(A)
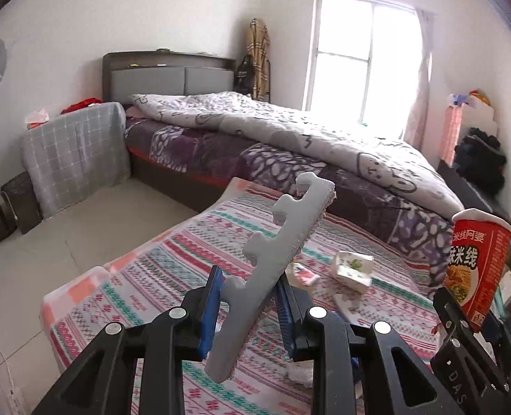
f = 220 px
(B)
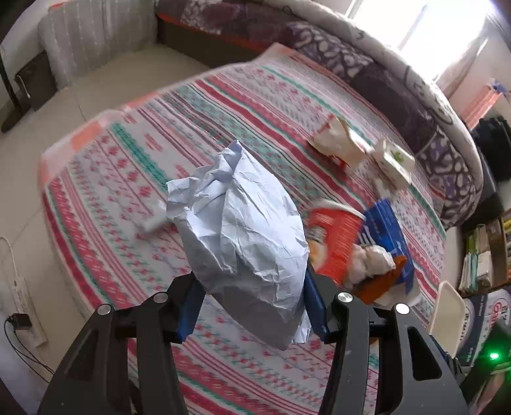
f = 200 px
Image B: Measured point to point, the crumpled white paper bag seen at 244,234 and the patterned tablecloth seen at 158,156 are twenty centimetres apart.
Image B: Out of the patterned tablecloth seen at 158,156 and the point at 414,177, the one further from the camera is the point at 414,177.
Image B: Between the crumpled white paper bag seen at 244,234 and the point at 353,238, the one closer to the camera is the crumpled white paper bag seen at 244,234.
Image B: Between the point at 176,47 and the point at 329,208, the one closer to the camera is the point at 329,208.
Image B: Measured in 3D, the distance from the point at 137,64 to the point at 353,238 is one hundred fifteen centimetres.
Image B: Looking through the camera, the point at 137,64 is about seventy centimetres away.
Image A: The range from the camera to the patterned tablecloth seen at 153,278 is thirty-four centimetres.
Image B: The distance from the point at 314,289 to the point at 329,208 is thirteen centimetres.
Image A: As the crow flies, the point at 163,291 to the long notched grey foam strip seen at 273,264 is twenty-nine centimetres.
